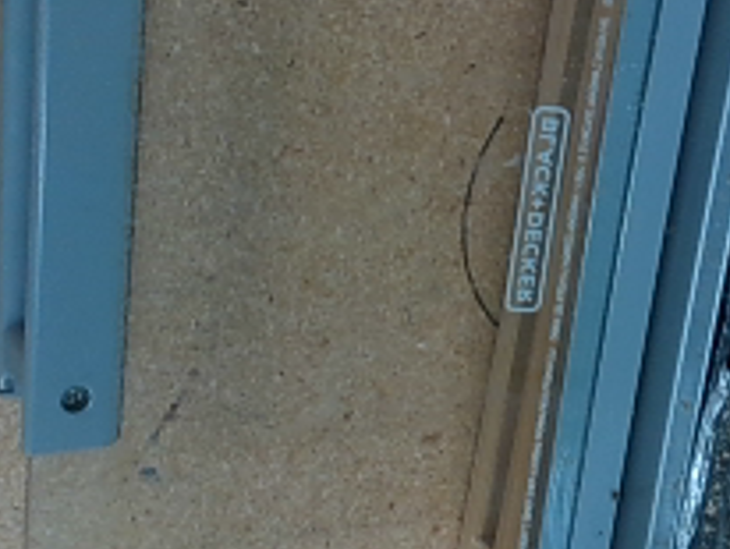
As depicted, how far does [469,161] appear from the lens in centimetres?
36.6

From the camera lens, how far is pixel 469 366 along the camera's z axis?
0.391 m

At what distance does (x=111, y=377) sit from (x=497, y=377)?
0.536ft

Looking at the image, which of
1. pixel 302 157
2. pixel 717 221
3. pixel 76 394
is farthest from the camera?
pixel 302 157

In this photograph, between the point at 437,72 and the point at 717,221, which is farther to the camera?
the point at 437,72

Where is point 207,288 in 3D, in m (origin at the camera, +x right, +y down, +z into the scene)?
(-0.050, 0.004, 0.344)

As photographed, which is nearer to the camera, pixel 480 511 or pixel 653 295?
pixel 653 295

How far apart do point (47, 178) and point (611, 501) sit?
0.195 m

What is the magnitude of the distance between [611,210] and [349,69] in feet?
0.307

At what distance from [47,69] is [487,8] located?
0.523ft

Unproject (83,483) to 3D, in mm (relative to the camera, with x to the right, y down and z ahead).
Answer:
(-89, 66, 348)

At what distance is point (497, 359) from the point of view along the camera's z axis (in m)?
0.392

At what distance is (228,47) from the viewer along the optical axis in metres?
0.323

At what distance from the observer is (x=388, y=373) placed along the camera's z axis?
0.379 meters

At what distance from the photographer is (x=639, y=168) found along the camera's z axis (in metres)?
0.308

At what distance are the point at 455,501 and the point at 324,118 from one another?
6.14 inches

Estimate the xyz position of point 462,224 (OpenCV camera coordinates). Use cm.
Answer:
(3.4, -1.7, 37.2)

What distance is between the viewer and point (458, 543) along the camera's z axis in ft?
1.355

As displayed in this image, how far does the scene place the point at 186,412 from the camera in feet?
1.163

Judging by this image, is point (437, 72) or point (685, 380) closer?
point (685, 380)

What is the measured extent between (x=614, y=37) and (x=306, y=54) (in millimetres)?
94

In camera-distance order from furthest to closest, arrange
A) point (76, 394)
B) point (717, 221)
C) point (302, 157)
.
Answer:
1. point (302, 157)
2. point (717, 221)
3. point (76, 394)

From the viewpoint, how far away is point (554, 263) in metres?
0.317
